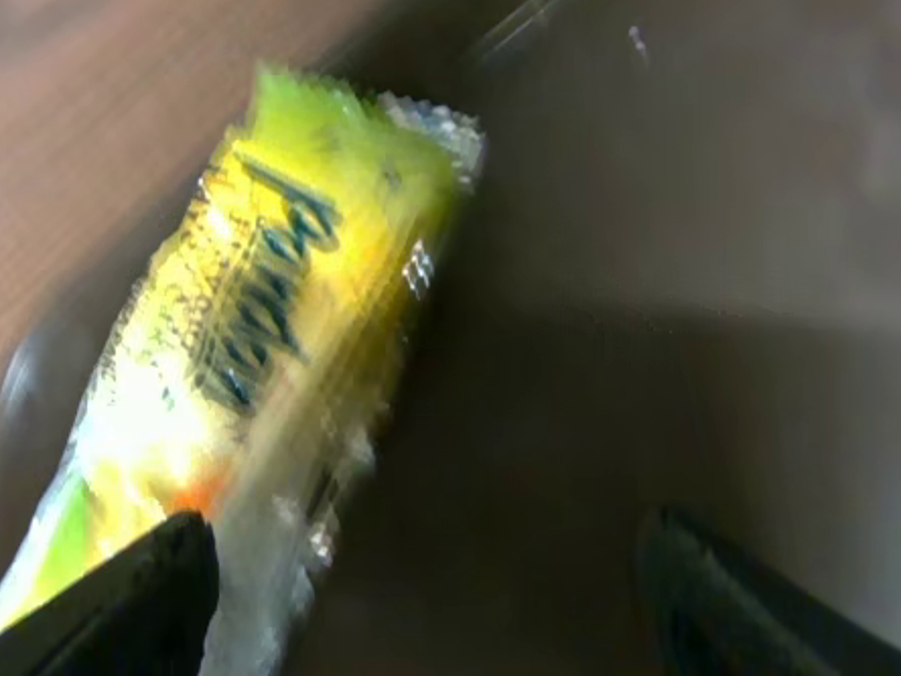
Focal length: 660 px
L/R offset from the gripper to the yellow-green snack wrapper	3 centimeters to the left
Cam view up-or-down from the gripper's centerline for the yellow-green snack wrapper	Up
remaining stroke from fingertips to the yellow-green snack wrapper	2 centimeters
